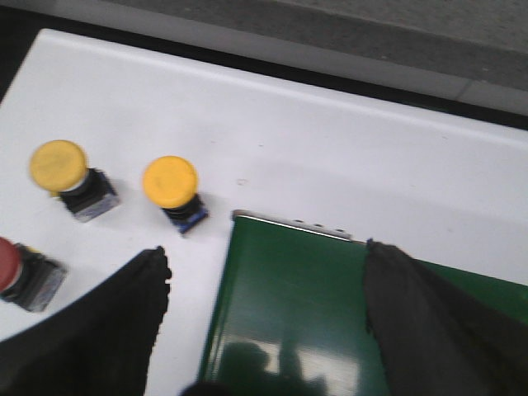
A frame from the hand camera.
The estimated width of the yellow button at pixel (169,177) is 3.6 cm.
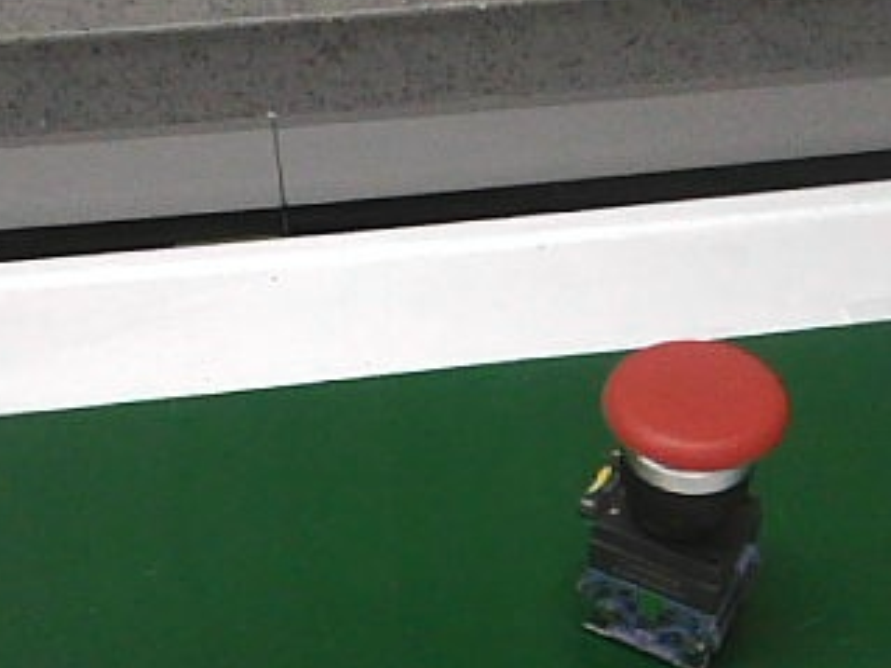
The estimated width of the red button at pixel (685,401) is 3.8 cm.
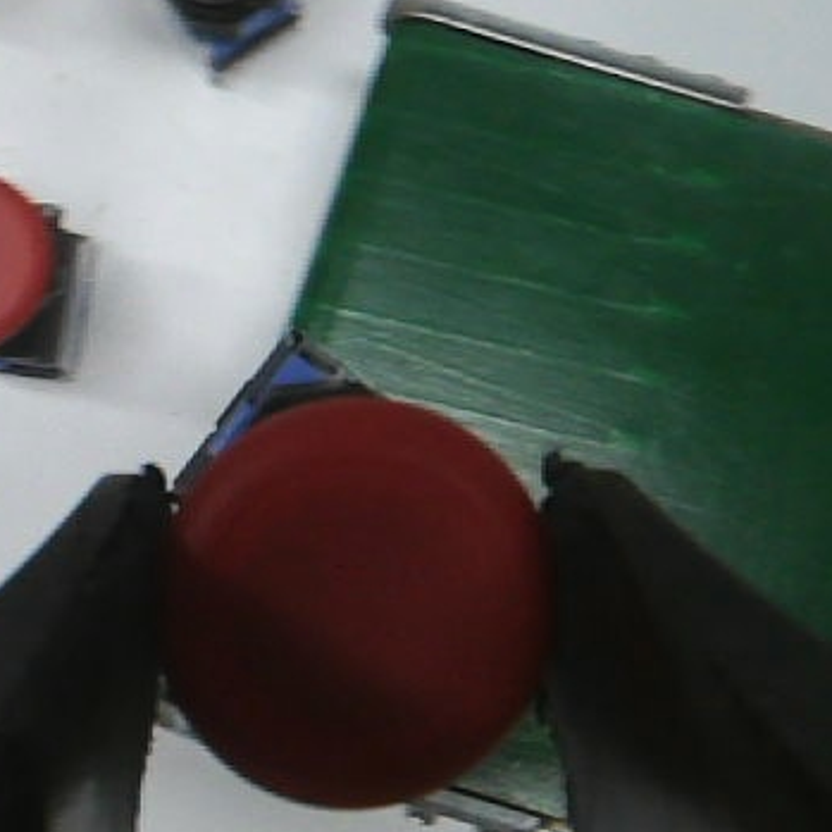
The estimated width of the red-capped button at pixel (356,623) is 3.8 cm.
